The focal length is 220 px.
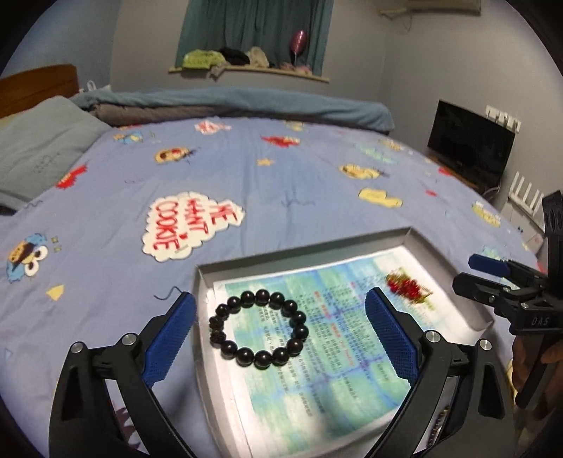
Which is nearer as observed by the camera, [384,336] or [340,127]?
[384,336]

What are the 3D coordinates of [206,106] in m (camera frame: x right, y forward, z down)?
(-0.346, 0.834, -0.577)

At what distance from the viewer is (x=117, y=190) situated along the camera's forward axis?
330mm

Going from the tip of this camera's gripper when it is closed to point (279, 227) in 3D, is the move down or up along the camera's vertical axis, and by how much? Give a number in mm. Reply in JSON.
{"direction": "up", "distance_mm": 42}

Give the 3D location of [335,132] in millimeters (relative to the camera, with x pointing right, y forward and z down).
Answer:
(246, 887, -450)

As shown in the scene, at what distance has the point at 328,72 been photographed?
70.36 inches

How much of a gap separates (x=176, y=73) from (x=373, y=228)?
85.54 inches

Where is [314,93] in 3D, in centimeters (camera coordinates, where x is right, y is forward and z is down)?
(34.7, 192.8, -146.1)

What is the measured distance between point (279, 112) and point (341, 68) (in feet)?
5.13

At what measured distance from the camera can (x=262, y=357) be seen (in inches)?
6.11

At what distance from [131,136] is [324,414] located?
0.87m

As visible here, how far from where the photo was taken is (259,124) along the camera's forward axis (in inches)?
32.75

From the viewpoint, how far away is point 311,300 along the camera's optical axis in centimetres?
21.5

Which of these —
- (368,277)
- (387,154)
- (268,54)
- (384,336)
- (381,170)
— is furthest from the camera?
(268,54)

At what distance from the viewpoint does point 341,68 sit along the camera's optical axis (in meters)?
1.76

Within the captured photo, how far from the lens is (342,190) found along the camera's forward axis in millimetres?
422

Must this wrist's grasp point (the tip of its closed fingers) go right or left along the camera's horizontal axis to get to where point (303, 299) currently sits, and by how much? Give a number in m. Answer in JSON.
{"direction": "right", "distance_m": 0.023}

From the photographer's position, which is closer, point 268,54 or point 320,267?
point 320,267

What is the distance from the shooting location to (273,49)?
6.354 feet

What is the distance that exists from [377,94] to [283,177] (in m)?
2.47

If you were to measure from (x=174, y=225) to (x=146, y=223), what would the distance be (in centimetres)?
4.7

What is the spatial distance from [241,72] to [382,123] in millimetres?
1439

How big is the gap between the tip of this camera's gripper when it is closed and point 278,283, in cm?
9.9

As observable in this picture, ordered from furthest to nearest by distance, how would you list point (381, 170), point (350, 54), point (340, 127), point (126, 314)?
point (350, 54)
point (340, 127)
point (381, 170)
point (126, 314)

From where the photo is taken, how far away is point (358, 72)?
180.2cm

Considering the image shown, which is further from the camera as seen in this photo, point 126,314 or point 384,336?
point 126,314

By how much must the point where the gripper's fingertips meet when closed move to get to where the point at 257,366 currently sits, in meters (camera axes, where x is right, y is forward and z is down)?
(-0.020, 0.025, 0.077)
